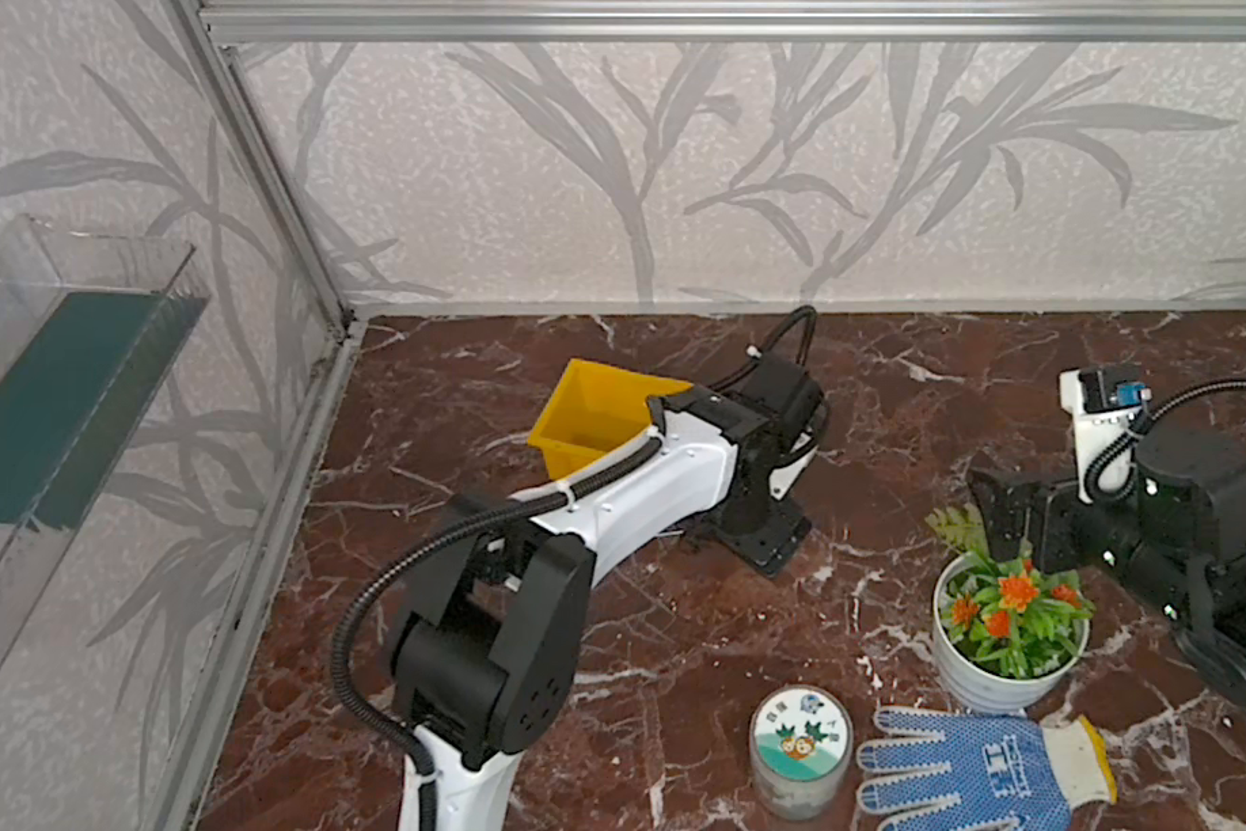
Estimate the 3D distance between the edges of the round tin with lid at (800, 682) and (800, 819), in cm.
11.0
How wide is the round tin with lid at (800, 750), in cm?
8.4
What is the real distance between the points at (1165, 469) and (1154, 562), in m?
0.080
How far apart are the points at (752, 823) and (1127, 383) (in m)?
0.489
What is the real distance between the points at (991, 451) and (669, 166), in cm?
47.9
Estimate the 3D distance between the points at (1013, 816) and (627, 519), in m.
0.473
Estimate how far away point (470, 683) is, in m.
0.539
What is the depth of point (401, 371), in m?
1.180
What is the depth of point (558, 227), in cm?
118.6
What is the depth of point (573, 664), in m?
0.572
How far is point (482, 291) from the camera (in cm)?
126.4
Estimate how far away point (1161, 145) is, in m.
1.113
